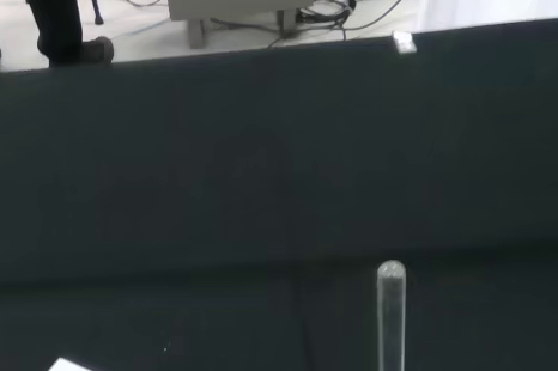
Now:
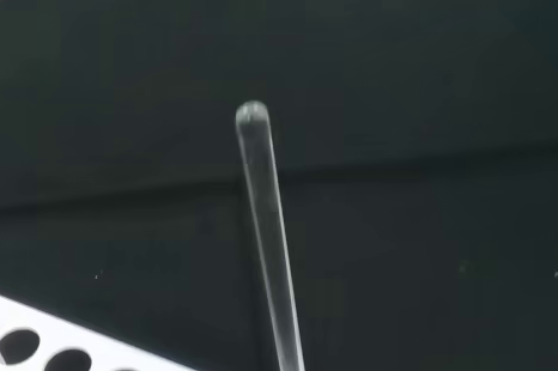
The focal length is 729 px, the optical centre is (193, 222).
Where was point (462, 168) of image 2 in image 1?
[503, 258]
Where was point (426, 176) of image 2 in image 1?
[470, 265]
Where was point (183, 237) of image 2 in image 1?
[244, 314]
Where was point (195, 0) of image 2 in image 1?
[245, 82]
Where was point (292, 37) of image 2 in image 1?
[338, 123]
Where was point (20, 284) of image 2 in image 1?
[94, 353]
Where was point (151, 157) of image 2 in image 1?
[210, 234]
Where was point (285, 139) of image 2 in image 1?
[336, 222]
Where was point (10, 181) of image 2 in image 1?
[79, 252]
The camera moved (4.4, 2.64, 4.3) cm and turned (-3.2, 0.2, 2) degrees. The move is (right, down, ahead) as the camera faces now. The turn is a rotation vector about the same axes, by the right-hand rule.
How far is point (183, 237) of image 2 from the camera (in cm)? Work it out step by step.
Same point in image 1: (244, 314)
Lens distortion: small
Corrected for the turn = (244, 314) rotated by (3.2, -0.2, -2) degrees = (244, 271)
Parallax in x = 244 - 183 = 61 px
Pixels from centre = 244 - 193 = 51 px
Depth = (focal length * move right - pixels from centre * move ahead) / parallax = (729 * 4.4 - 51 * 4.3) / 61 = (3207.6 - 219.3) / 61 = 2988.3 / 61 = 49.0 cm
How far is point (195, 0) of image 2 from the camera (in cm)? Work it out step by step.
Same point in image 1: (245, 82)
Lens distortion: small
Corrected for the turn = (245, 82) rotated by (3.2, -0.2, -2) degrees = (237, 38)
Parallax in x = 237 - 195 = 42 px
Pixels from centre = 237 - 193 = 44 px
Depth = (focal length * move right - pixels from centre * move ahead) / parallax = (729 * 4.4 - 44 * 4.3) / 42 = (3207.6 - 189.2) / 42 = 3018.4 / 42 = 71.9 cm
